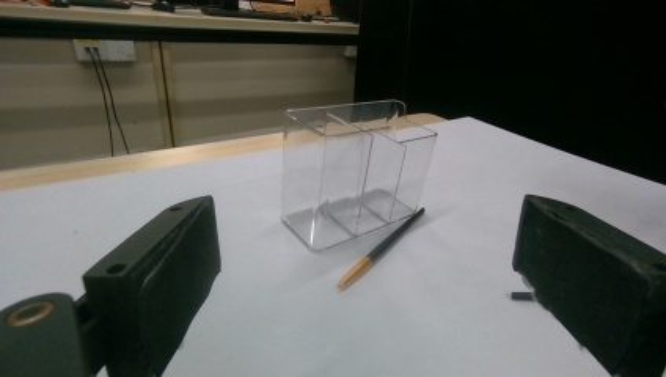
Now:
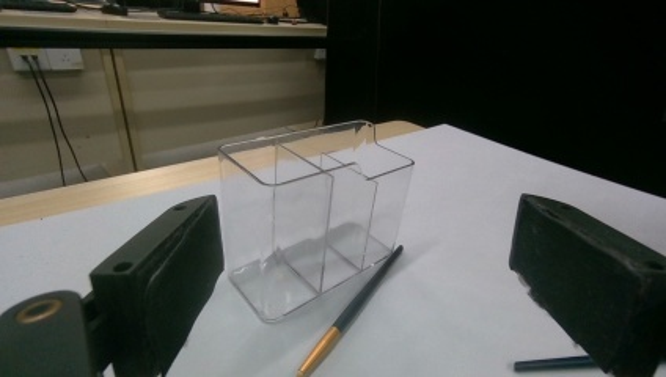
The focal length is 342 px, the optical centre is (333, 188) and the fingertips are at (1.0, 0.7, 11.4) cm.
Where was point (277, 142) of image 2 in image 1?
[326, 110]
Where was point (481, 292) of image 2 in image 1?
[489, 247]
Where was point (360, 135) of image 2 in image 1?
[393, 111]
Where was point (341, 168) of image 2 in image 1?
[378, 130]
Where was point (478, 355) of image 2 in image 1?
[482, 287]
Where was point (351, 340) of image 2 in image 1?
[380, 269]
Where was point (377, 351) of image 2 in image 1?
[401, 277]
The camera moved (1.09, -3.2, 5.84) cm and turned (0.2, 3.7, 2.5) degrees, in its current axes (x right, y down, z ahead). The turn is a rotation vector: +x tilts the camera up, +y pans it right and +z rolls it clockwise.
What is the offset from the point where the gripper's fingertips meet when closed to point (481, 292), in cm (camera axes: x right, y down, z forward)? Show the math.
In image 1: (489, 247)
Lens distortion: small
With the camera's turn undone = (489, 247) rotated by (-0.2, -3.7, -2.5) degrees = (465, 240)
Shift in y = 240 - 292 = -52 px
Pixels from centre = 240 - 188 = 52 px
Depth = (focal length × move down - pixels from centre × move ahead) / shift = (342 × (-3.2) - 52 × 5.84) / (-52) = (-1094.4 - 303.68) / (-52) = -1398.08 / (-52) = 26.9 cm
Right of the camera = (x - centre x) × depth / focal length = (481 - 333) × 26.9 / 342 = 11.6 cm
Down from the camera = (y - centre y) × depth / focal length = (292 - 188) × 26.9 / 342 = 8.2 cm
Offset = (right, down, depth) - fingertips = (11.6, 8.2, 26.9) - (1.0, 0.7, 11.4) = (10.6, 7.5, 15.5) cm
Between the fingers? no
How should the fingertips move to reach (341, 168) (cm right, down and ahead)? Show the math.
In image 1: (378, 130)
Lens distortion: small
With the camera's turn undone = (378, 130) rotated by (-0.2, -3.7, -2.5) degrees = (353, 130)
Shift in y = 130 - 168 = -38 px
Pixels from centre = 130 - 188 = -58 px
Depth = (focal length × move down - pixels from centre × move ahead) / shift = (342 × (-3.2) - (-58) × 5.84) / (-38) = (-1094.4 - (-338.72)) / (-38) = -755.68 / (-38) = 19.9 cm
Right of the camera = (x - centre x) × depth / focal length = (341 - 333) × 19.9 / 342 = 0.5 cm
Down from the camera = (y - centre y) × depth / focal length = (168 - 188) × 19.9 / 342 = -1.2 cm
Offset = (right, down, depth) - fingertips = (0.5, -1.2, 19.9) - (1.0, 0.7, 11.4) = (-0.5, -1.9, 8.5) cm
Between the fingers? no
